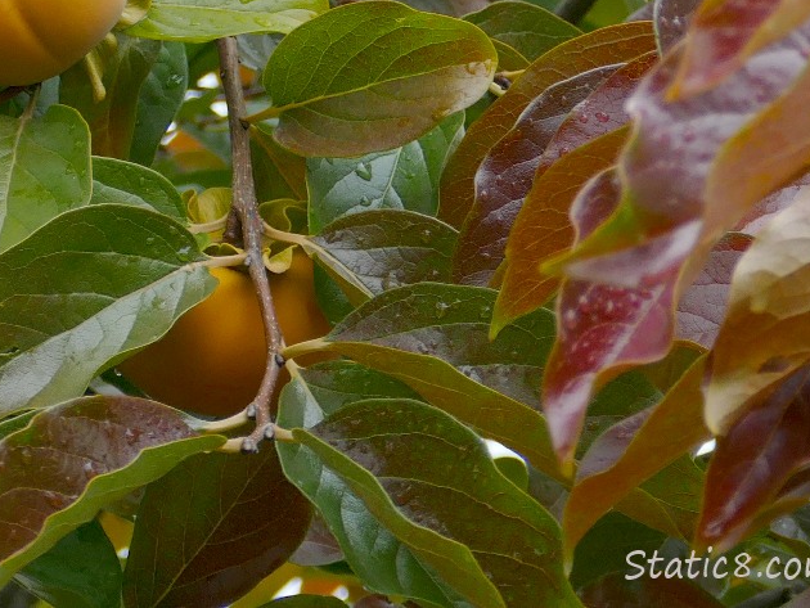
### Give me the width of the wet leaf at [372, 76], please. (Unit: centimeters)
4.9 cm

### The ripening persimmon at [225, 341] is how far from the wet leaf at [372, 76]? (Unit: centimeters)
10.3 cm

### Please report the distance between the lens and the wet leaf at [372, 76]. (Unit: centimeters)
70.4 cm

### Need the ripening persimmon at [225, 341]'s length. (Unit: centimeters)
6.6 cm

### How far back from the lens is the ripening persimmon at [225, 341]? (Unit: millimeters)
684 mm

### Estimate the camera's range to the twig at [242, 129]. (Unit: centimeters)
71.4 cm

